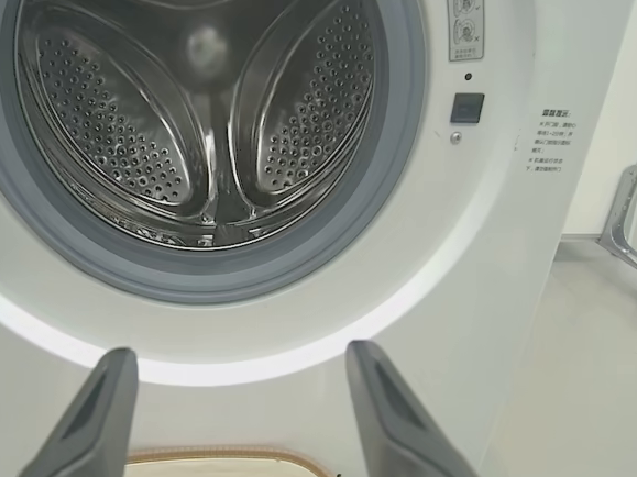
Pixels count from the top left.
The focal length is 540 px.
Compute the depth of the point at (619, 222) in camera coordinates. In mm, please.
About 1249 mm.
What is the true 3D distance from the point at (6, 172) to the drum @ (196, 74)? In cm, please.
About 31.1 cm.
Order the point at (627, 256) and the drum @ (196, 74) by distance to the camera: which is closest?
The drum @ (196, 74).
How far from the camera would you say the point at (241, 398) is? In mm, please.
About 490 mm.
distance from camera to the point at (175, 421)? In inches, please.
About 19.4 in.
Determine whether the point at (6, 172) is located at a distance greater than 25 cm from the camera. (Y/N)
Y.
